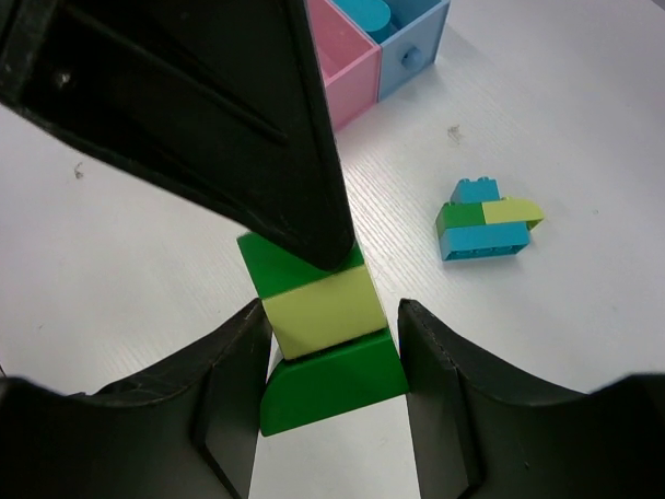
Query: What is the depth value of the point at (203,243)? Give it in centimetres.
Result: Its depth is about 37.9 centimetres.
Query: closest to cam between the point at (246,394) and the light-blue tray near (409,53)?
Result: The point at (246,394), I think.
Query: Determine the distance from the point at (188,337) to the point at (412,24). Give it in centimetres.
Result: Somewhere around 31.4 centimetres.
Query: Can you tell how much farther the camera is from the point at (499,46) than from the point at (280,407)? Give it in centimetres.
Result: The point at (499,46) sits 29.7 centimetres further back.
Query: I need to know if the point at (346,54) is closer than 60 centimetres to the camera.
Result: Yes
